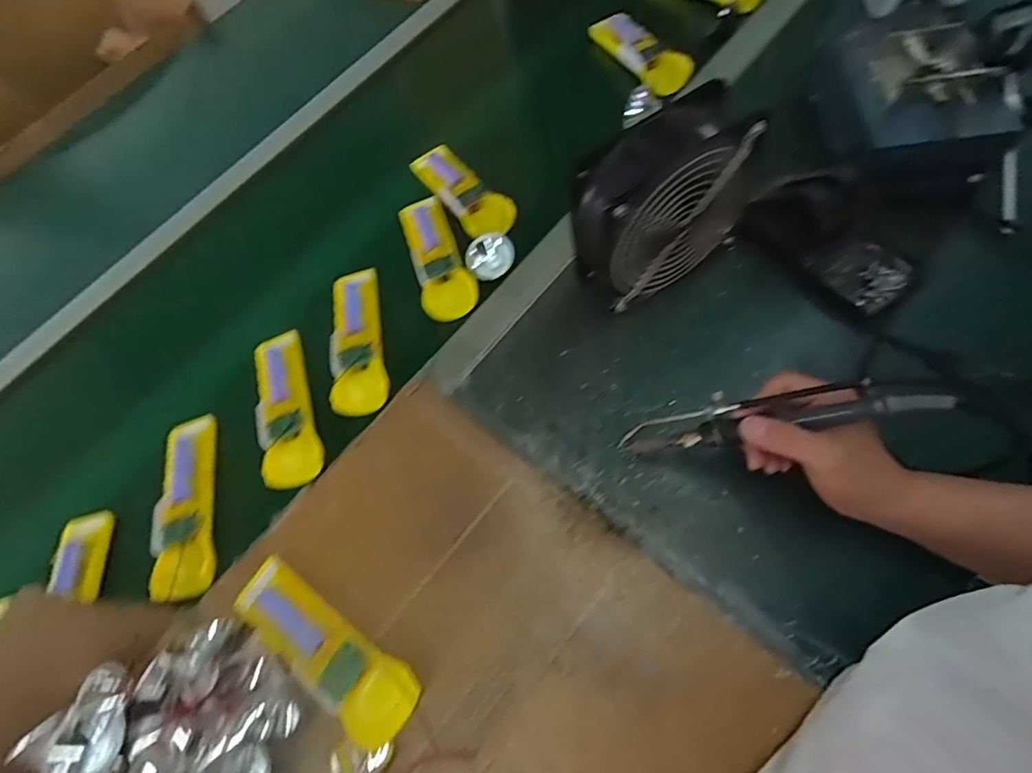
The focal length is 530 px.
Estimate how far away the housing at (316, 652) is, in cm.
39.9
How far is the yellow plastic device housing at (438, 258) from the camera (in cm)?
55.7
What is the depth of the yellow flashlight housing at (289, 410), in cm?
51.5
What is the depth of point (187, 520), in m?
0.477
